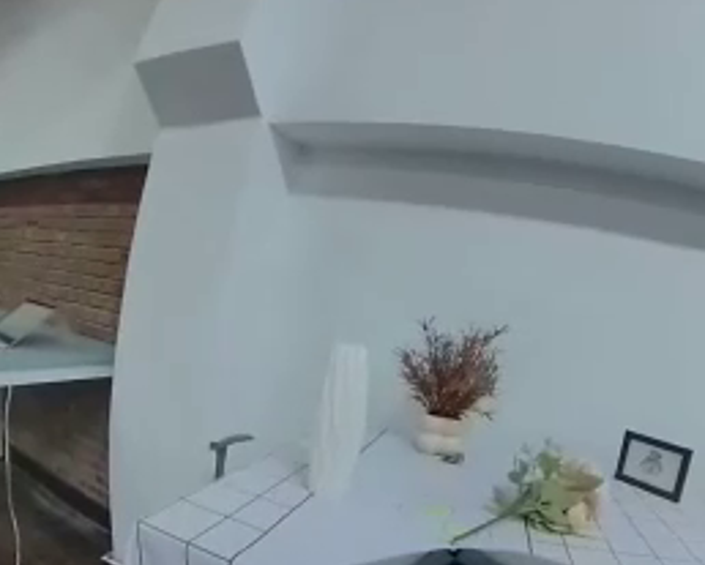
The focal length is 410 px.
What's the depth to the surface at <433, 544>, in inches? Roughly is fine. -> approx. 16 inches
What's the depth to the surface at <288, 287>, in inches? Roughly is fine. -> approx. 48 inches
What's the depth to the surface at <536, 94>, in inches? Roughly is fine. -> approx. 34 inches
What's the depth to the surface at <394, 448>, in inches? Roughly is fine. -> approx. 31 inches
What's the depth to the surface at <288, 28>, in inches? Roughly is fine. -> approx. 44 inches
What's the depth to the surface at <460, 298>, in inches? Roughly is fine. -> approx. 40 inches
